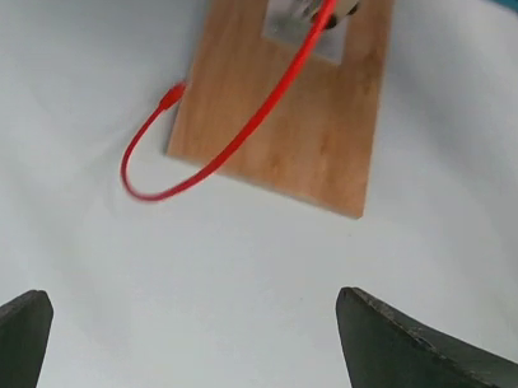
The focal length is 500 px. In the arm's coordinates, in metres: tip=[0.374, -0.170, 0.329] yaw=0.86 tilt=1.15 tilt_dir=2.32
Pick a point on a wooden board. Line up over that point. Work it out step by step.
Wooden board: pixel (311, 150)
Going straight down, the gripper lands at: (115, 348)
Offset right in the image ≈ 0.200 m
Offset up in the image ≈ 0.206 m
Image right, in the arm's axes = (cos(yaw), sin(yaw)) = (cos(0.86), sin(0.86)) = (0.652, 0.758)
Image up, in the arm's axes = (-sin(yaw), cos(yaw)) = (-0.758, 0.652)
Move = offset right · image right + offset up · image up = 0.200 · (0.652, 0.758) + 0.206 · (-0.758, 0.652) = (-0.026, 0.286) m
Goal = tip + move = (0.374, -0.170) + (-0.026, 0.286) = (0.348, 0.116) m
Distance to move = √((-0.026)² + 0.286²) = 0.287 m
Lined up before moving (within 0.02 m)? 0.287 ≥ 0.02, so no
